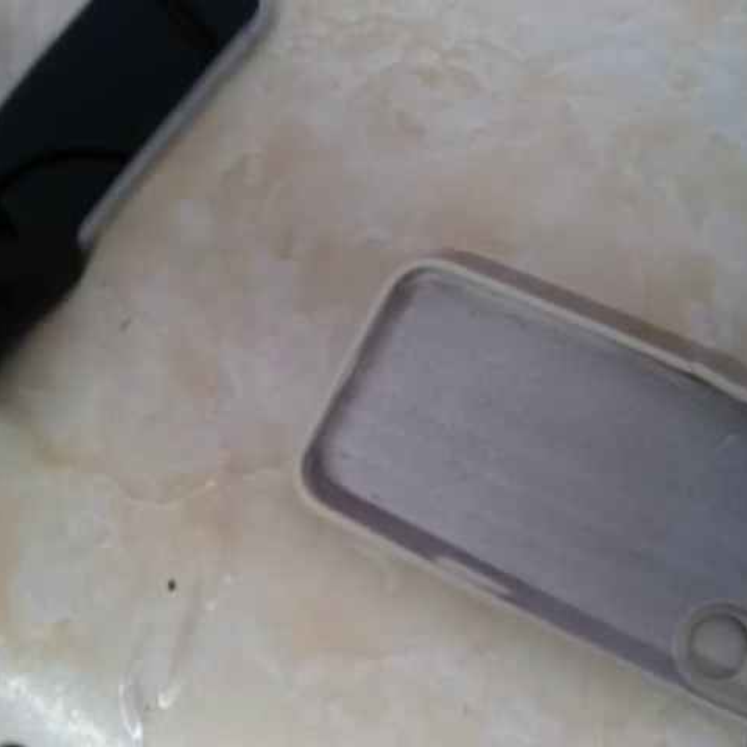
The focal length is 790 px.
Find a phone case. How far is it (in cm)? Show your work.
Position in the image: (584, 466)
Edges: (553, 626), (689, 342)
Apparent span = sqrt((689 - 553)**2 + (626 - 342)**2) = 315 px
Real span ~ 8.2 cm
Depth = focal length * real span / apparent span = 790 * 8.2 / 315 = 20.6 cm
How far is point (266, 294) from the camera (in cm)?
23.1
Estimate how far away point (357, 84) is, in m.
0.243
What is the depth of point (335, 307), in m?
0.226
